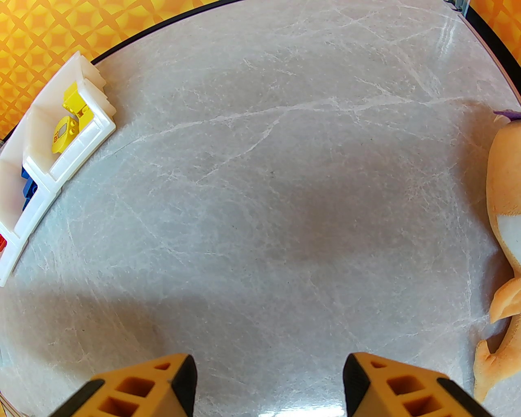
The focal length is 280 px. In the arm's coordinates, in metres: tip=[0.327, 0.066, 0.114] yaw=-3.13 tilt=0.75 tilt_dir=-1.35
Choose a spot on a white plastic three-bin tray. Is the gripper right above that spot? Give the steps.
White plastic three-bin tray: at (37, 156)
Going straight down, the gripper lands at: (295, 324)
Offset right in the picture ≈ -0.303 m
Offset up in the picture ≈ 0.171 m
Picture right, in the arm's axes = (cos(yaw), sin(yaw)) = (cos(-3.13), sin(-3.13)) = (-1.000, -0.012)
Picture up, in the arm's axes = (-sin(yaw), cos(yaw)) = (0.012, -1.000)
Move = offset right × picture right + offset up × picture up = -0.303 × (-1.000, -0.012) + 0.171 × (0.012, -1.000) = (0.305, -0.167) m
Goal = tip + move = (0.327, 0.066) + (0.305, -0.167) = (0.632, -0.101) m
Distance to move = √(0.305² + (-0.167)²) = 0.348 m
Lined up (within 0.02 m)? 0.348 ≥ 0.02, so no
